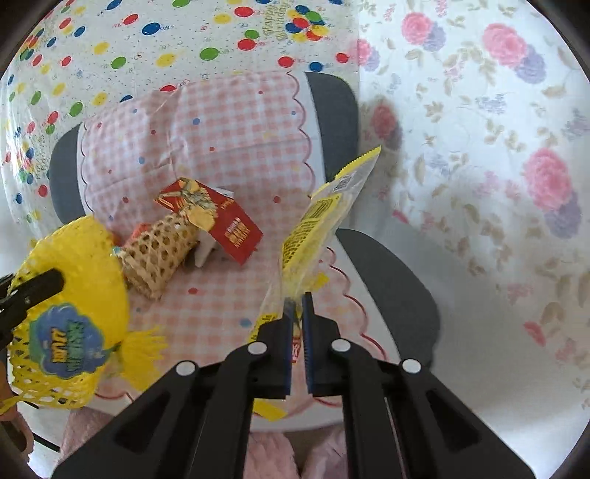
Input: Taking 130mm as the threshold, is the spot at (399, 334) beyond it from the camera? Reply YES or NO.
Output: YES
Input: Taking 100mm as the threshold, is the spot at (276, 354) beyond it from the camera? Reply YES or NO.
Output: NO
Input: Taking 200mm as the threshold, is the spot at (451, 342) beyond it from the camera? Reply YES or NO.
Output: YES
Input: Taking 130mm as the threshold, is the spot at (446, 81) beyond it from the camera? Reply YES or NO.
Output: YES
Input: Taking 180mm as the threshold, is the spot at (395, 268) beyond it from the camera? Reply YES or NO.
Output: YES
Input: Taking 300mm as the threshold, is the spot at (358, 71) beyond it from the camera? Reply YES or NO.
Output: YES
